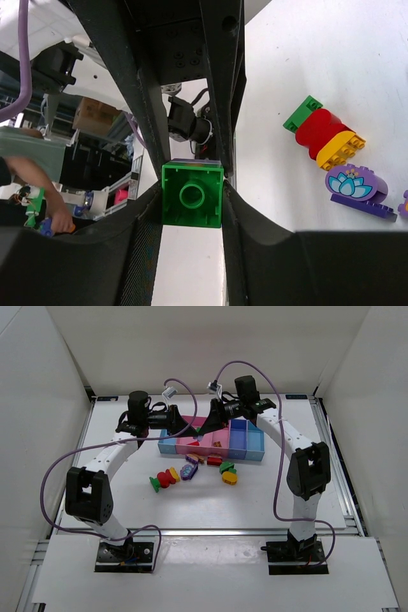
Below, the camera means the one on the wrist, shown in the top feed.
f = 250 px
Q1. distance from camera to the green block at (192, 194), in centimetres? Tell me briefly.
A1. The camera sees the green block at (192, 194) at a depth of 13.7 centimetres.

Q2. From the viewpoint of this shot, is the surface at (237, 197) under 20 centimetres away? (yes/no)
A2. Yes.

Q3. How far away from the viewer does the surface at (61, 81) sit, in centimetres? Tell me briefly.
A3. The estimated depth of the surface at (61, 81) from the camera is 39.4 centimetres.

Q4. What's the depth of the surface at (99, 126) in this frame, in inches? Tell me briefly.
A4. Seen from the camera, the surface at (99, 126) lies at a depth of 159.7 inches.

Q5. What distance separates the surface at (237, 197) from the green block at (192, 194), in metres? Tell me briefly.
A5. The 3D distance between the surface at (237, 197) and the green block at (192, 194) comes to 0.033 metres.

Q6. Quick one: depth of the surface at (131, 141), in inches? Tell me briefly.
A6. The camera is separated from the surface at (131, 141) by 130.8 inches.

